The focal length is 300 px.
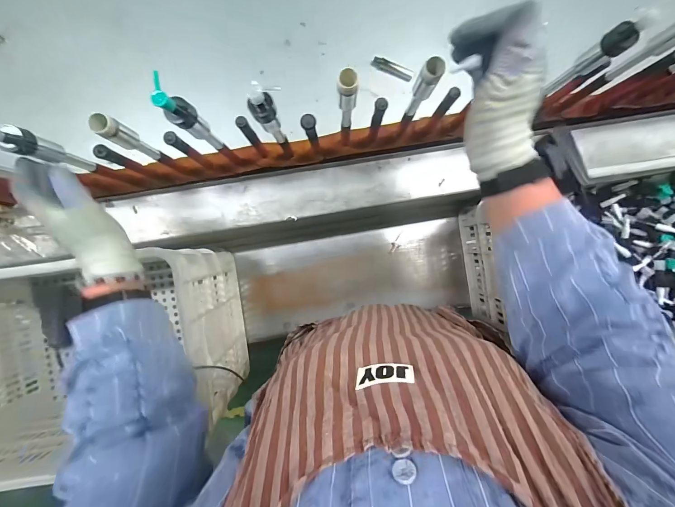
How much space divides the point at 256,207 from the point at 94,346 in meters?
0.337

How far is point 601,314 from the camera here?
271mm

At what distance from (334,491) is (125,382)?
27.6 cm

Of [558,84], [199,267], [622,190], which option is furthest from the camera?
[622,190]

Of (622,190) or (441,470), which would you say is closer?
(441,470)

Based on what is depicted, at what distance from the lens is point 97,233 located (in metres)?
0.359

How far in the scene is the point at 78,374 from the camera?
1.069 ft

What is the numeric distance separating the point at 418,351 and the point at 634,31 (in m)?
0.437

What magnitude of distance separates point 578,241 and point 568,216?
27 mm

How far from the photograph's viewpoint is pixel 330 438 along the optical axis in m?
0.197

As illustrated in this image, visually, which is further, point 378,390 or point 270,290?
point 270,290

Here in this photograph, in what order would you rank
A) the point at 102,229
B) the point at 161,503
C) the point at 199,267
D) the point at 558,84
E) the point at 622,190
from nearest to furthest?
the point at 161,503 < the point at 102,229 < the point at 558,84 < the point at 199,267 < the point at 622,190

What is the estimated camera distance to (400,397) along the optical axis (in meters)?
0.221

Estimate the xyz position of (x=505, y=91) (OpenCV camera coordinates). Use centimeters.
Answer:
(15.7, -15.2, 27.6)

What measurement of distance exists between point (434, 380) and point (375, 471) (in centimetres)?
8.5

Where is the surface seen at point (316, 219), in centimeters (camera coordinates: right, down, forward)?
(-6.4, -10.3, 89.9)

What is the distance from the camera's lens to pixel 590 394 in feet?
0.794

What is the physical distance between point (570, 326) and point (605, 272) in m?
0.063

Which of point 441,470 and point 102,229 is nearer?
point 441,470

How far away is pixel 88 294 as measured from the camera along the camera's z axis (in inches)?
13.68

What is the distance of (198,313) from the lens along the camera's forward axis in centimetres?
51.3

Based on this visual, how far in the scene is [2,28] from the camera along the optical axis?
21.97 inches

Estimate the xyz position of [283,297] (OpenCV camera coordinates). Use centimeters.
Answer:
(-14.2, 11.6, 78.5)
